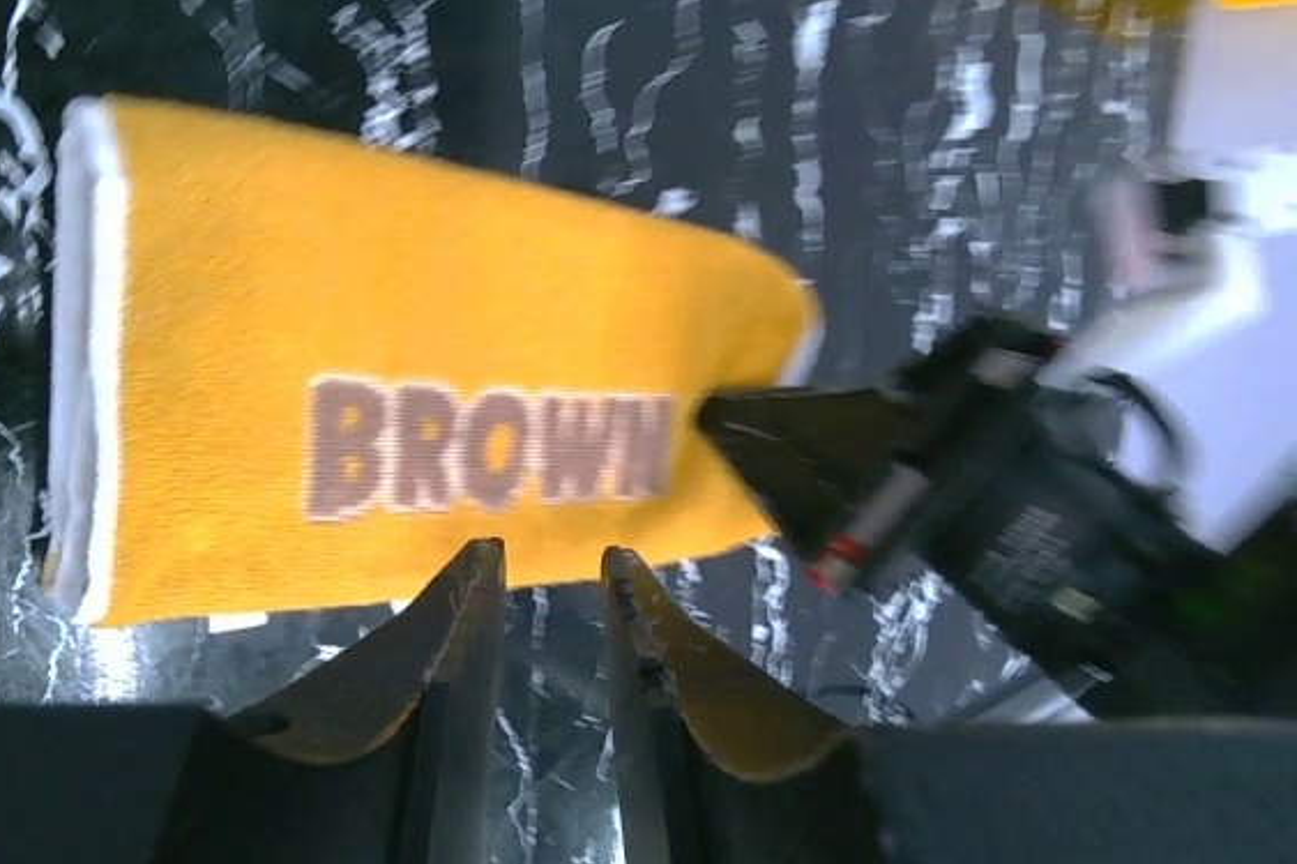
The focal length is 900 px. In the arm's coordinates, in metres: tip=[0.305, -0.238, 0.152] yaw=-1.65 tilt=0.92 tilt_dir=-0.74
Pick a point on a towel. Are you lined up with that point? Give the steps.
Towel: at (346, 360)
Going straight down, the gripper lands at: (294, 459)
Gap right in the image: about 0.016 m
Gap up in the image: about 0.024 m
Image right, in the arm's axes = (cos(yaw), sin(yaw)) = (cos(-1.65), sin(-1.65)) = (-0.079, -0.997)
Image up, in the arm's axes = (-sin(yaw), cos(yaw)) = (0.997, -0.079)
Move = gap right * image right + gap up * image up = 0.016 * (-0.079, -0.997) + 0.024 * (0.997, -0.079) = (0.023, -0.018) m
New position = tip + move = (0.305, -0.238) + (0.023, -0.018) = (0.328, -0.256) m
Distance to move = sqrt(0.023^2 + (-0.018)^2) = 0.029 m
Lined up (within 0.02 m)? 0.029 >= 0.02, so no
